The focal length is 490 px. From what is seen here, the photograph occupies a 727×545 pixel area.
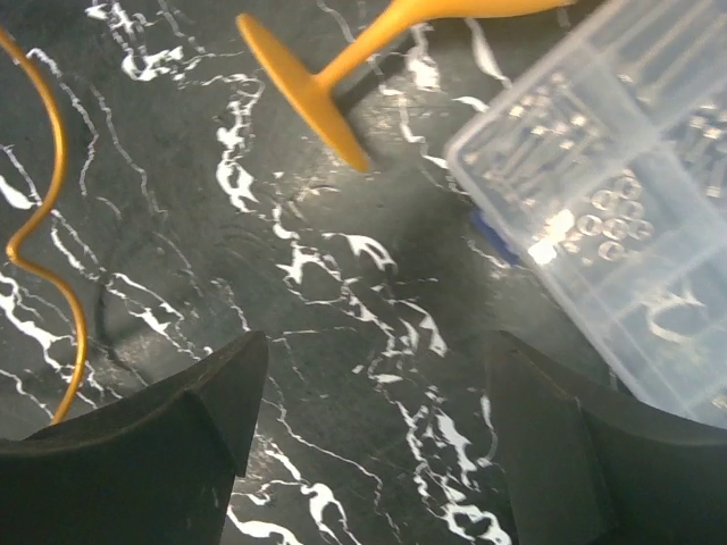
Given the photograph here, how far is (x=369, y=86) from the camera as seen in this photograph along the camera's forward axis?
0.232 metres

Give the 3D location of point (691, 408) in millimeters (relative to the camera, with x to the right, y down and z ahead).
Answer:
(143, 59, 207)

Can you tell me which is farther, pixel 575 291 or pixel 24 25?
pixel 24 25

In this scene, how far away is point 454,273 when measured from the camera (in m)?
0.246

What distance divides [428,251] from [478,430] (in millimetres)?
102

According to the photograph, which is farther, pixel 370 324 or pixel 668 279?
pixel 370 324

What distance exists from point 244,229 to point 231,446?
152 millimetres

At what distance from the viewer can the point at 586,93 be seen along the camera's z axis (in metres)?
0.185

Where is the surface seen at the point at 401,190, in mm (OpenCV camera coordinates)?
(19, -40, 241)

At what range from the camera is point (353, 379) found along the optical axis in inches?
10.49

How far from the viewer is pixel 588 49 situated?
0.181 metres

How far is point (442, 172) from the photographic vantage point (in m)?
0.236

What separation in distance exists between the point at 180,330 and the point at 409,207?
143 mm

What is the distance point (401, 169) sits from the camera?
23.8 cm

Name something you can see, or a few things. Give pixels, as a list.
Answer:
- clear parts box (694,227)

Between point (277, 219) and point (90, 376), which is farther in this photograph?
point (90, 376)

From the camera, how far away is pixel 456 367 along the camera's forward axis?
0.257 meters

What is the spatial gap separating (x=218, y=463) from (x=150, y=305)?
0.180 metres
